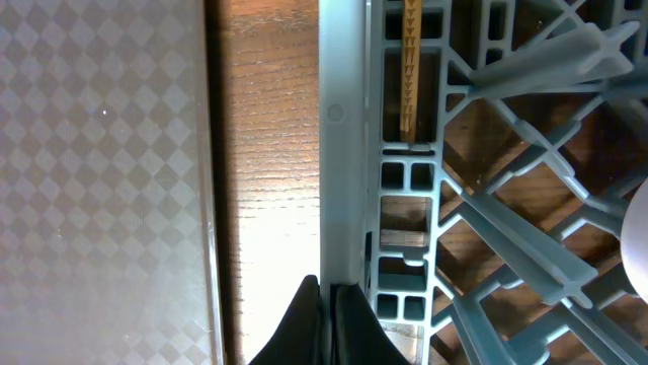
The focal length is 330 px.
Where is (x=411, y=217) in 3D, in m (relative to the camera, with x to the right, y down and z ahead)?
(0.047, 0.019, 0.169)

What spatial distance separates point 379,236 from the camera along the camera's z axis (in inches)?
6.25

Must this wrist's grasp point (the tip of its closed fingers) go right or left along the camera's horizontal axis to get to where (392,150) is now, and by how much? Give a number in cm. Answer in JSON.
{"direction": "right", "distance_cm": 3.4}

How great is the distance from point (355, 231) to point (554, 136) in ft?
0.371

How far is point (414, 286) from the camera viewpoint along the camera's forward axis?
16.4cm

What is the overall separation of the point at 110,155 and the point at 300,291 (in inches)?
6.49

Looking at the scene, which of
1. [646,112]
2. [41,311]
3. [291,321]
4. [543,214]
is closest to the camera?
[291,321]

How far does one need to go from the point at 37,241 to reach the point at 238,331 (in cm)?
14.1

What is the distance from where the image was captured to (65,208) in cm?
20.1

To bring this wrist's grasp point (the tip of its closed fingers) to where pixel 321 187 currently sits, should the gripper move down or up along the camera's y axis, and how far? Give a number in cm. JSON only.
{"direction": "up", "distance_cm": 3.3}

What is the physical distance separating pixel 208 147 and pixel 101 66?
7.6 centimetres

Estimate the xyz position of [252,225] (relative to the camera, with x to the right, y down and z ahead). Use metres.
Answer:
(-0.039, 0.025, 0.186)

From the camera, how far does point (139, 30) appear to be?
6.85 inches

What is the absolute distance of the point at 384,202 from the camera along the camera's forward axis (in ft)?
0.556

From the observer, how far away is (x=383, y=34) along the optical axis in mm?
146

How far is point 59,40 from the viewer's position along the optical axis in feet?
0.595

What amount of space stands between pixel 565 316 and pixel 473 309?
4.8cm

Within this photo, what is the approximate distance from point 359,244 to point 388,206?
9.2 centimetres

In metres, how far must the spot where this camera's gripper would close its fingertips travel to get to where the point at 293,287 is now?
0.100

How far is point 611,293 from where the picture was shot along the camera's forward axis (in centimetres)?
14.9

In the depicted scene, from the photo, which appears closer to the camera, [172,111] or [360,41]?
[360,41]

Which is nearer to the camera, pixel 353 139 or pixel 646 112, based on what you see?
pixel 353 139

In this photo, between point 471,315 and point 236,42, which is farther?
point 236,42

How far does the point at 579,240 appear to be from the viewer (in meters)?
0.162

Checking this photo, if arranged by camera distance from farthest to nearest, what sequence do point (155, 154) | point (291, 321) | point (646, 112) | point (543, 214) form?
1. point (155, 154)
2. point (543, 214)
3. point (646, 112)
4. point (291, 321)

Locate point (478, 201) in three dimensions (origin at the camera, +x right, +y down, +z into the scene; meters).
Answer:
(0.066, 0.008, 0.137)

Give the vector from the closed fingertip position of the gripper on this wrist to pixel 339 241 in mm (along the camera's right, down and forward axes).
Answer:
(5, -20, -16)
